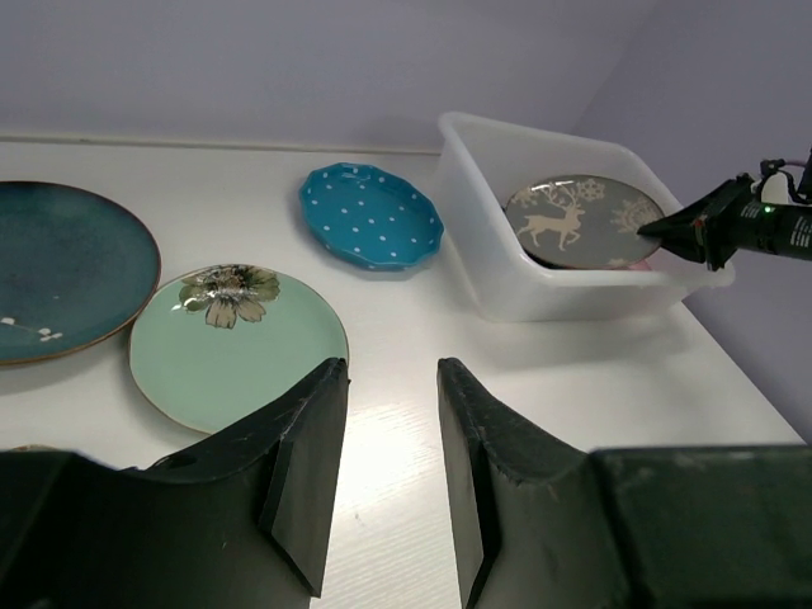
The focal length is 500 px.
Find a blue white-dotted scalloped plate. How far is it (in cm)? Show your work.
Position in the image: (362, 209)
Edge pixels: (300, 188), (438, 247)
Apparent size = √((438 - 300)² + (247 - 188)²) = 150 px
Actual size ≈ 19.6 cm
Depth = focal length × actual size / apparent size = 500 × 19.6 / 150 = 65.3 cm
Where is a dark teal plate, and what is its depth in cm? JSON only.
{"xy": [80, 260], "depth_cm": 46.5}
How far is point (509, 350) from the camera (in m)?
0.613
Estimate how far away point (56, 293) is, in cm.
43.7
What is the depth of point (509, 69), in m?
0.811
